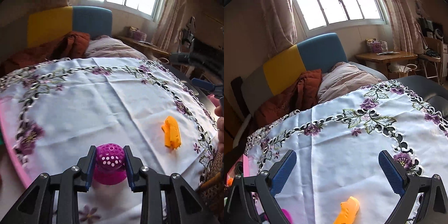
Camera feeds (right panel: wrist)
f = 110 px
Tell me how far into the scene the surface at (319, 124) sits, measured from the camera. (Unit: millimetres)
354 millimetres
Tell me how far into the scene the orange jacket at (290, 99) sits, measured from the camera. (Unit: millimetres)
652 millimetres
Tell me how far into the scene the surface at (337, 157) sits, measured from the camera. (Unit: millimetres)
239 millimetres
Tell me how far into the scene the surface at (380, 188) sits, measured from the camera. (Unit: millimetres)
149 millimetres
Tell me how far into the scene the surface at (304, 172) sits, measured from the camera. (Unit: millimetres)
223 millimetres
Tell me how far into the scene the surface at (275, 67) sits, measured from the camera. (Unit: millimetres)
789 millimetres
